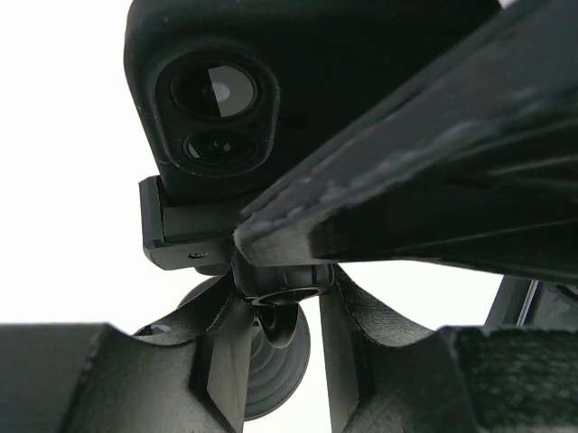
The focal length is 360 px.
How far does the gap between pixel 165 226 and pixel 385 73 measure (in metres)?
0.070

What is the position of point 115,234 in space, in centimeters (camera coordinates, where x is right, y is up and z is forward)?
(-15.3, -1.0, 30.4)

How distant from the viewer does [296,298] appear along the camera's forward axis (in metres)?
0.096

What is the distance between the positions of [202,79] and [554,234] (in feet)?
0.225

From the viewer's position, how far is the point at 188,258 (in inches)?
4.32

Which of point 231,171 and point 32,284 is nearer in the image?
point 231,171

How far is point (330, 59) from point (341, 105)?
1.4 cm

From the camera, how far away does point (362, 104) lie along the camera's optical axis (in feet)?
0.254

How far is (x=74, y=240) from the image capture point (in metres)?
0.296

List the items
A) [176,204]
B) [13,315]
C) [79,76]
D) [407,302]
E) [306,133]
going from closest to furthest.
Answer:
[306,133] → [176,204] → [13,315] → [407,302] → [79,76]

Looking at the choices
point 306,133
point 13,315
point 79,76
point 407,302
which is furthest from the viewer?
point 79,76

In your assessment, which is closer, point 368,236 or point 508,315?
point 368,236

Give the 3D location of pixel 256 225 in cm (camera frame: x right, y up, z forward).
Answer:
(-0.6, -0.1, 6.2)

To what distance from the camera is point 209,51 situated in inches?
2.43

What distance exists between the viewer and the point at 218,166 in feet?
0.288

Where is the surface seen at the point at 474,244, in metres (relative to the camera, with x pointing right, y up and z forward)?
(0.031, -0.004, 0.060)

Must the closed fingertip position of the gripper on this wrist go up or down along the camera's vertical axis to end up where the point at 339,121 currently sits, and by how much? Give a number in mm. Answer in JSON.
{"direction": "up", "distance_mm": 41}

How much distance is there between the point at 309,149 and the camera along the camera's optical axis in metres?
0.089

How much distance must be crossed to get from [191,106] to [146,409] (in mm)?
59

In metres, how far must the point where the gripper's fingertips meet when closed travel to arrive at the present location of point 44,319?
0.226

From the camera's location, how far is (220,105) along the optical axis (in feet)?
0.242

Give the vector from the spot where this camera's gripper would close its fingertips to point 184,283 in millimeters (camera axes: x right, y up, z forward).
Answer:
(-88, -34, 146)

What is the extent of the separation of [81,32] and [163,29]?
1.482ft

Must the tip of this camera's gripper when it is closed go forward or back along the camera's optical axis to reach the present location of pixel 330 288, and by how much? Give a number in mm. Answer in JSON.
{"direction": "back", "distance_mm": 40}

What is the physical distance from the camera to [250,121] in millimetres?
77

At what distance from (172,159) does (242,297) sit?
42 millimetres

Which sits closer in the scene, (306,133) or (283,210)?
(283,210)
